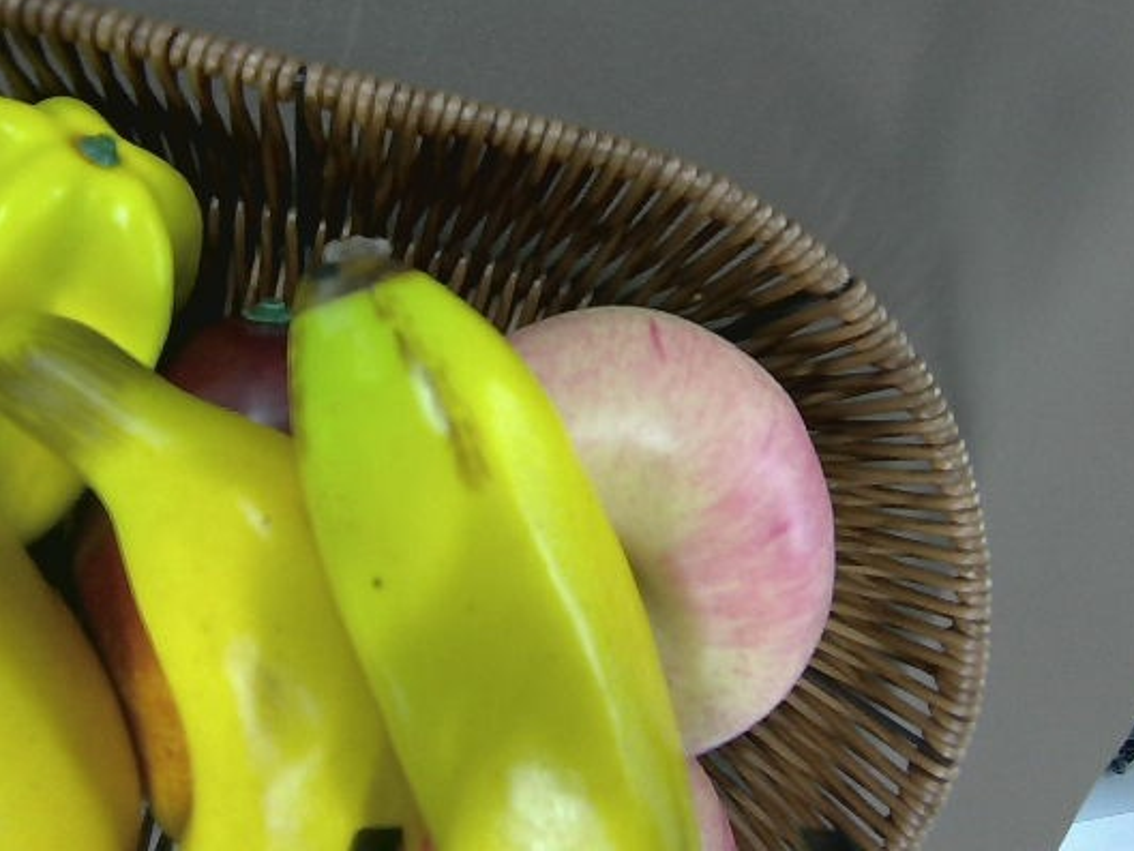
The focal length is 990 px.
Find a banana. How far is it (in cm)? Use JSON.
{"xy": [466, 541], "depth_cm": 12.1}
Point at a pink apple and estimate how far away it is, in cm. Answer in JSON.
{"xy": [691, 442], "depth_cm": 15.7}
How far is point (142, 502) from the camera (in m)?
0.135
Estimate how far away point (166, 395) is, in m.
0.144
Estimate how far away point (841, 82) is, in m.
0.216
